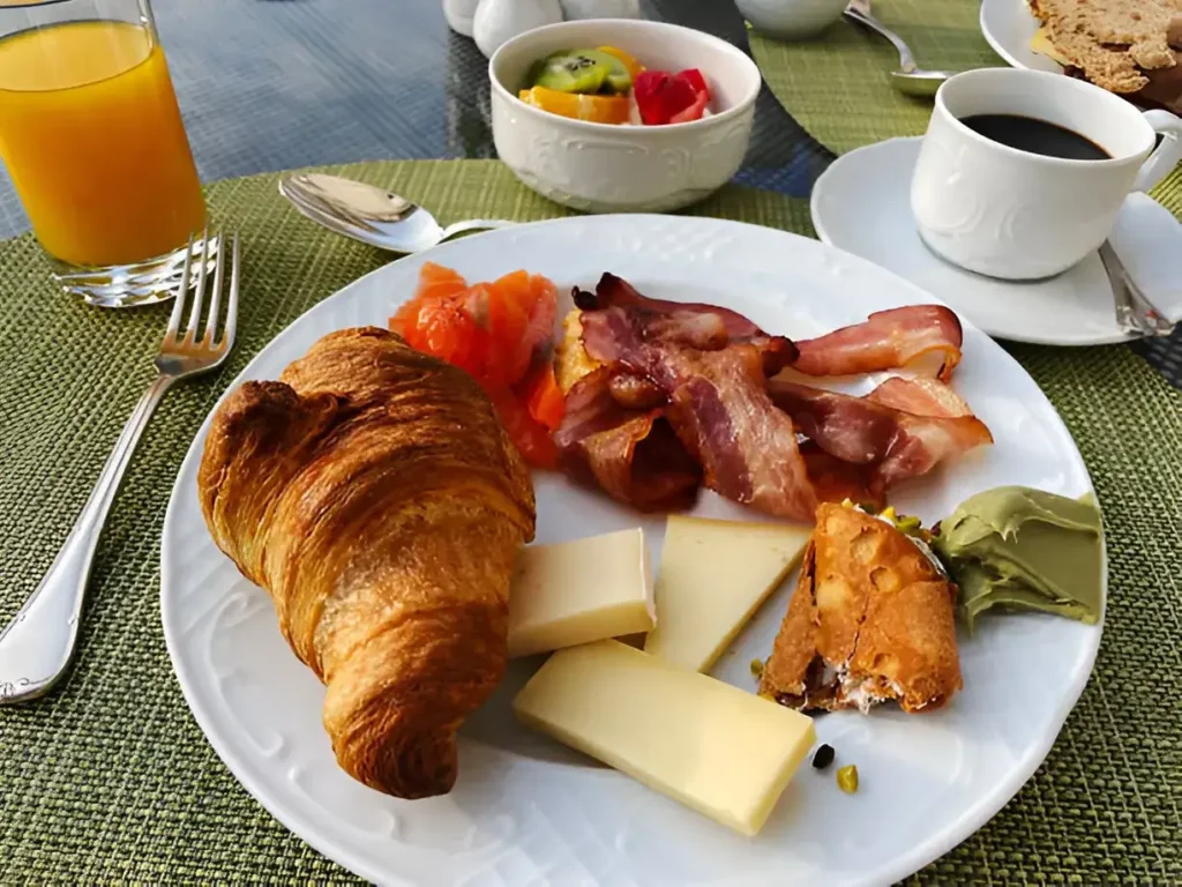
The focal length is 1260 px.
### Width of the white bowl at (x=626, y=149) please.
Around 0.106m

### How wide is the cheese slice at (x=670, y=730), for grasping purposes?
Around 0.033m

### Jaw opening for the croissant?
Around 0.082m

### Give me a length estimate for the kiwi slice at (x=582, y=72).
Around 0.043m

### What's the distance to the croissant from the camera position?
Around 0.347m

